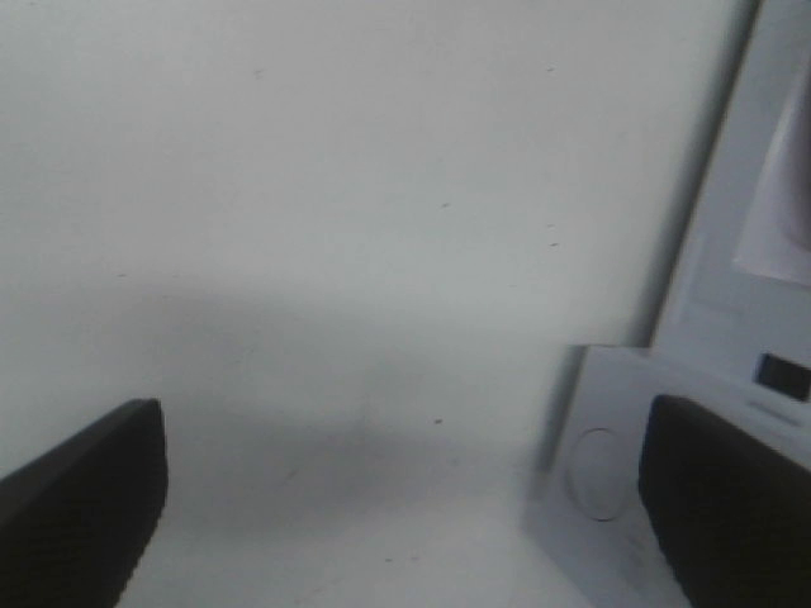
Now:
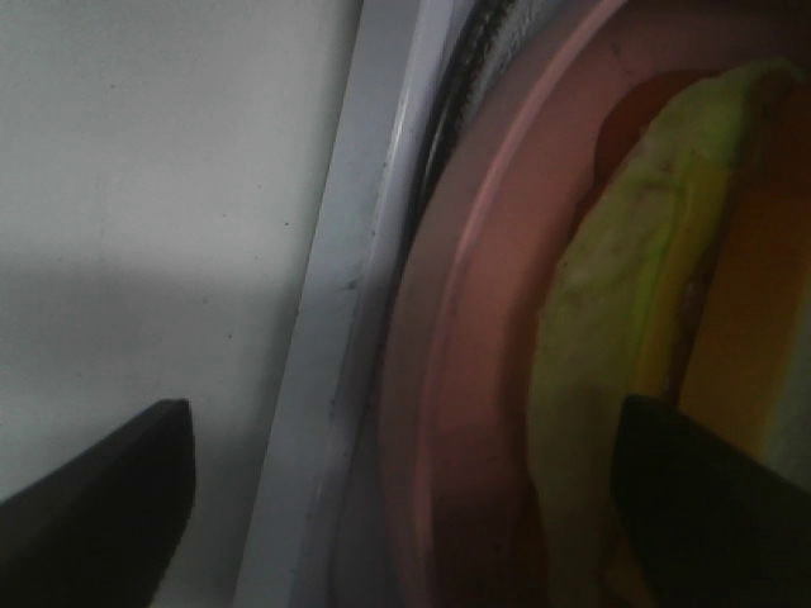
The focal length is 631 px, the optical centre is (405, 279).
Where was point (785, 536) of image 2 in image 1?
on the gripper
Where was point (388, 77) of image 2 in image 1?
out of view
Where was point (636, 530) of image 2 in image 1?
on the gripper
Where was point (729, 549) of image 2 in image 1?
on the gripper
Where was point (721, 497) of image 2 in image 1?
on the gripper
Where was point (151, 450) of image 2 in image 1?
on the gripper
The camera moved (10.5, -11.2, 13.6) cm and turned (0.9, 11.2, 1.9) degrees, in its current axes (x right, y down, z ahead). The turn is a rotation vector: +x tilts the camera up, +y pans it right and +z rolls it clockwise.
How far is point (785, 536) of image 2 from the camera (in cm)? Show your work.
Match in image 1: it moves with the camera, so can't triangulate
Depth ~ 7.4 cm
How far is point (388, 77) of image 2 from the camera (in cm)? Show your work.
Match in image 1: out of view, so can't triangulate
Depth ~ 14.4 cm
